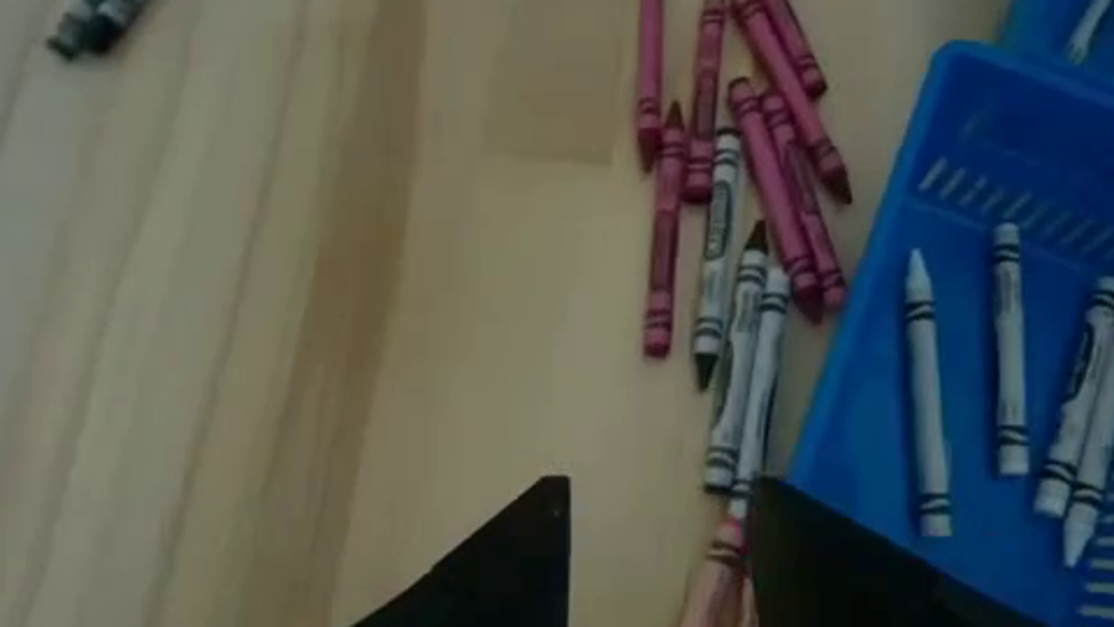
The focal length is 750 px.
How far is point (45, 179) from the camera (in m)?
0.252
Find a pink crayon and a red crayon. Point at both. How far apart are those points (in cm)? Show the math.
Pink crayon: at (764, 161), depth ≈ 25.2 cm
Red crayon: at (713, 17), depth ≈ 26.8 cm
Difference in the image plane ≈ 5.8 cm
Depth difference = 26.8 - 25.2 = 1.6 cm
Distance = √(difference in the image plane² + depth difference²) = √(5.8² + 1.6²) = 6.0 cm
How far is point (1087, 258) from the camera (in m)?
0.247
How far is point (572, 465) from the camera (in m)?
0.231
